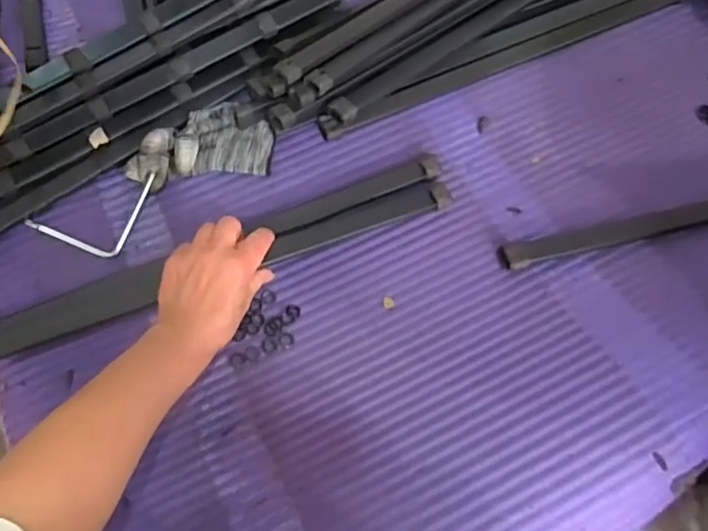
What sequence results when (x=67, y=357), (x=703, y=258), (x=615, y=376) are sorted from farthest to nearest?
(x=703, y=258) → (x=615, y=376) → (x=67, y=357)

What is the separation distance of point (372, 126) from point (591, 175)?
21.6 cm

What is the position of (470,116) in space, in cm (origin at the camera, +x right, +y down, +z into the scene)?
(11.0, -15.3, 62.9)

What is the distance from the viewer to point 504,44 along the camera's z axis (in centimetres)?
66.0

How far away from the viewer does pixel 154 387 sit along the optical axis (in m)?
0.383

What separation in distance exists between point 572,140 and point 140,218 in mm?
435

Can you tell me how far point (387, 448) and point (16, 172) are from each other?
1.281ft

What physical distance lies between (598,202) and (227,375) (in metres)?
0.387

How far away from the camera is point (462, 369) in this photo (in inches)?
21.03

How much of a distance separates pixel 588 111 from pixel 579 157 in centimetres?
5.9

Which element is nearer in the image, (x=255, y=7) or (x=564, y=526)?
(x=564, y=526)

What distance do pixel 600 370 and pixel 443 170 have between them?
0.710ft

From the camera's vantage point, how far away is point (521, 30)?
0.662 metres

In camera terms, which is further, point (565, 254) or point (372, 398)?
point (565, 254)

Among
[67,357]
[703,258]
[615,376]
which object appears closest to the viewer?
[67,357]

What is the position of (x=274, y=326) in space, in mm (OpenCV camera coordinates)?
(-73, 52, 524)

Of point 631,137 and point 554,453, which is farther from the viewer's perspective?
point 631,137

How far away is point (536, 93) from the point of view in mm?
657

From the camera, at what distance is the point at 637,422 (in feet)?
1.725

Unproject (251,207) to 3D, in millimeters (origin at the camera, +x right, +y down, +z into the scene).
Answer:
(-99, -55, 548)

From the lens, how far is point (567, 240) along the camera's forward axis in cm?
60.1

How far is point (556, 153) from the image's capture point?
2.096ft

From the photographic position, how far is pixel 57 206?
19.57 inches
